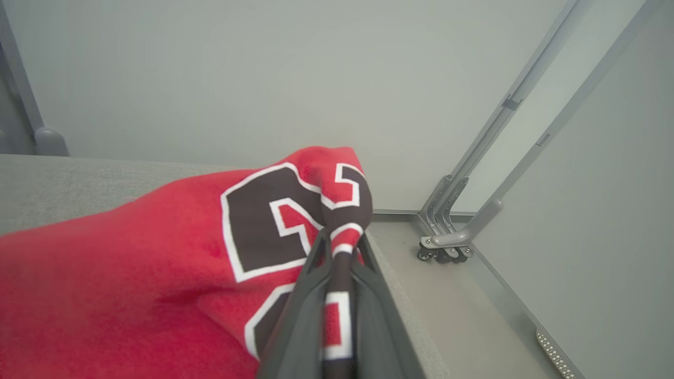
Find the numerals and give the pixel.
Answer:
[263,226]

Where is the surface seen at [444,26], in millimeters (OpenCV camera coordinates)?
(214, -363, 502)

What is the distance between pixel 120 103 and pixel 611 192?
0.939 meters

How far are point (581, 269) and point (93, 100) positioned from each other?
0.996 m

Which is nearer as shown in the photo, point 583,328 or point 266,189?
point 266,189

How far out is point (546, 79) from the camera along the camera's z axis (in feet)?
2.093

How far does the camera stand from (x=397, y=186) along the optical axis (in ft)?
2.551

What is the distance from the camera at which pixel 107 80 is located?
403 millimetres

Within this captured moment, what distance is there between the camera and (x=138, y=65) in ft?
1.320

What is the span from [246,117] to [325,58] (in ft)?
0.615

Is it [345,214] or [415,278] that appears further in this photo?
[415,278]

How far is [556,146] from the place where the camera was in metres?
0.606

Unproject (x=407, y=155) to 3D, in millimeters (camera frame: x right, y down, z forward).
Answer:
(193, -151, 705)

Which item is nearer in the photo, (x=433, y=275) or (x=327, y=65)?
(x=327, y=65)

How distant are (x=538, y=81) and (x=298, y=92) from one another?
2.052ft

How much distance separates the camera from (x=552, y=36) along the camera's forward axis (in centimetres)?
57.6

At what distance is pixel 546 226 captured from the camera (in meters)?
0.618

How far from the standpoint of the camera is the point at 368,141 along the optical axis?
2.089 ft
